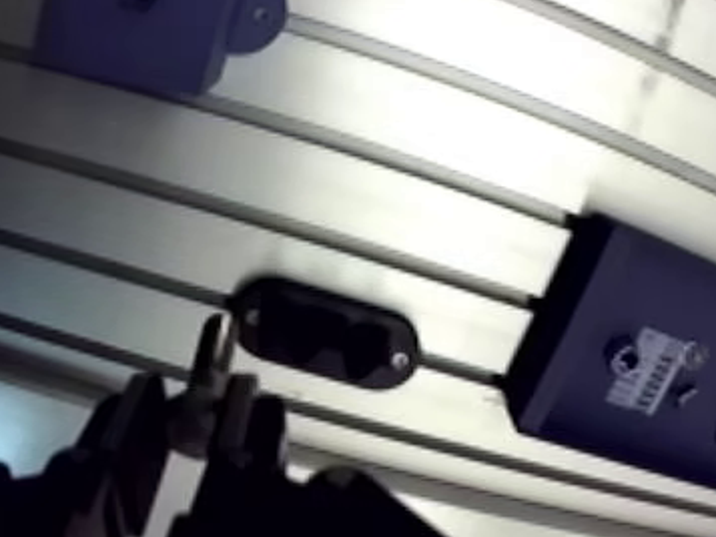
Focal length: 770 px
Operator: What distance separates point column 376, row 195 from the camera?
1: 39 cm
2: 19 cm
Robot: 1
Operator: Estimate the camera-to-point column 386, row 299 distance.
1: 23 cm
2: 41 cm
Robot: 2
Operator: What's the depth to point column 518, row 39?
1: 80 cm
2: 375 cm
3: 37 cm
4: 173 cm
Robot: 3
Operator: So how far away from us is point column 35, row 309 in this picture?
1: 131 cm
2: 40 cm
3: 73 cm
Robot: 2
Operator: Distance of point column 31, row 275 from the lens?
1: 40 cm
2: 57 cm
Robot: 1
